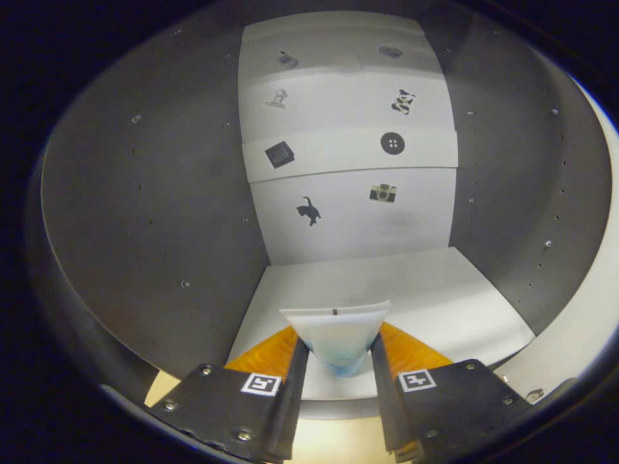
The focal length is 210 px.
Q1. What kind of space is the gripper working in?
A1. It's facing into a box-like enclosure with grey side walls and a white floor.

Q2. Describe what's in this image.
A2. A fisheye view from a gripper holding a pale, translucent item with a white top edge, facing a white panel with two columns of small dark pictures between dark grey side walls.

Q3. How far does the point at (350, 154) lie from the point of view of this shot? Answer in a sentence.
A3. The depth is 30.6 centimeters.

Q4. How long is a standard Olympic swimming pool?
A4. 50 metres

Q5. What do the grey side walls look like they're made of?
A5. Probably painted metal or board

